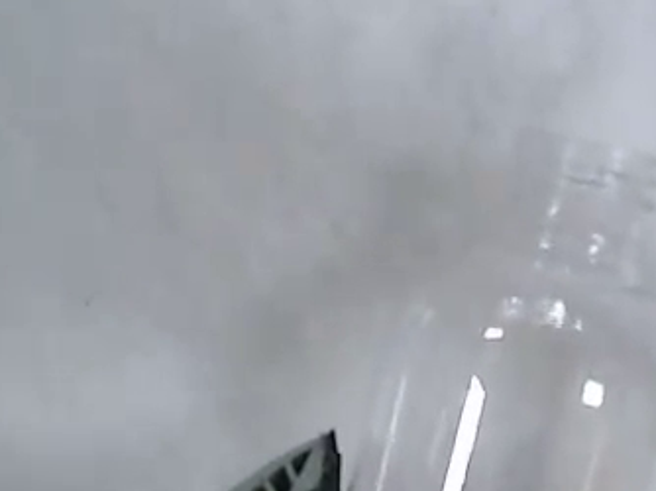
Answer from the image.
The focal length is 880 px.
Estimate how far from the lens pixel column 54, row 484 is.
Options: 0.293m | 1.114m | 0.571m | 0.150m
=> 0.150m
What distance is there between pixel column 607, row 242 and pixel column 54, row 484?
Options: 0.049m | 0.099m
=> 0.099m
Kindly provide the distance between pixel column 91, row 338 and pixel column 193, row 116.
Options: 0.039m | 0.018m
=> 0.039m
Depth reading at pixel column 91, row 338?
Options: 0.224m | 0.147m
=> 0.147m
